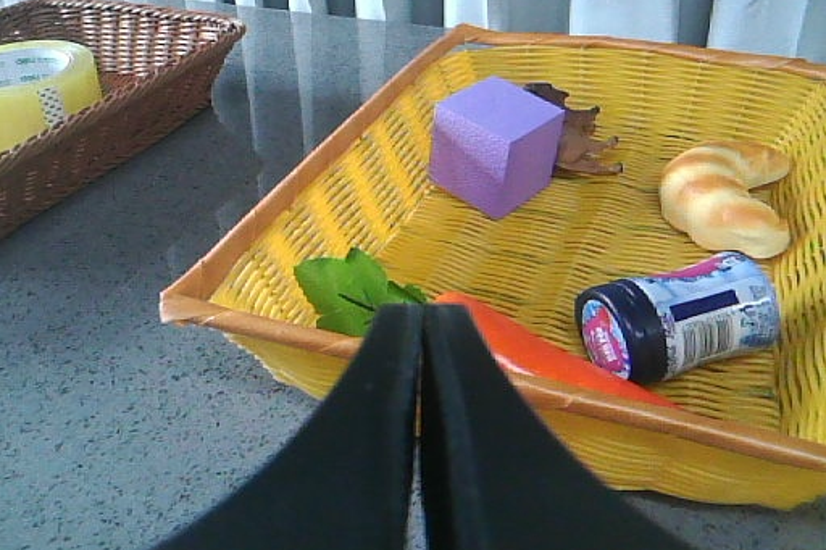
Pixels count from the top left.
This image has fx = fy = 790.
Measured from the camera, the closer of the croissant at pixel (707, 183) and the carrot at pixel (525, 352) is the carrot.
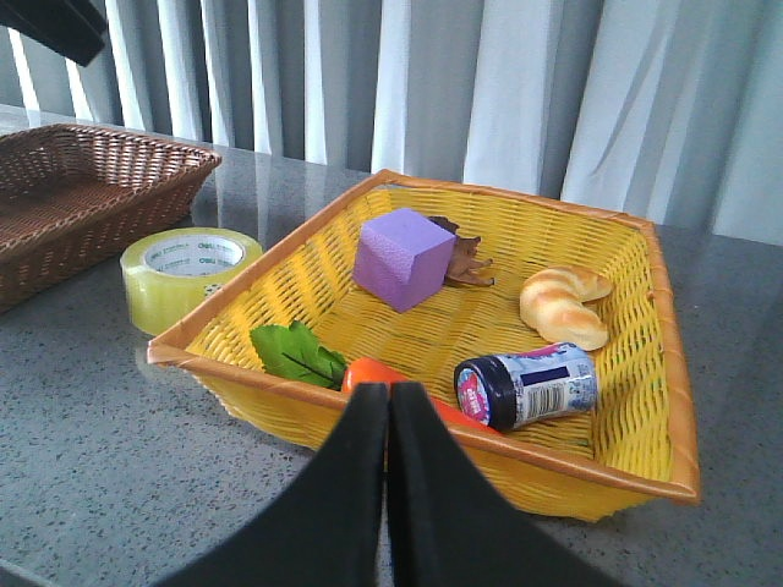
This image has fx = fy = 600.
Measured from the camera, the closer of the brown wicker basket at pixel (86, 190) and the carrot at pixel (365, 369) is the carrot.
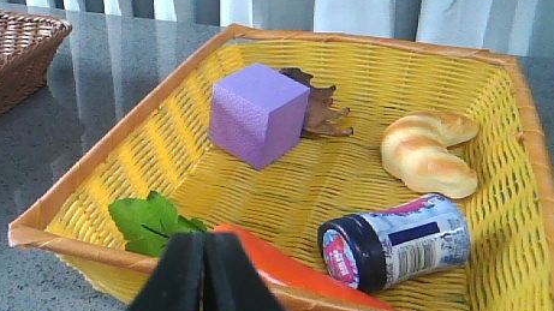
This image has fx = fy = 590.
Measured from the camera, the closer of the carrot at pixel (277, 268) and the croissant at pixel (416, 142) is the carrot.
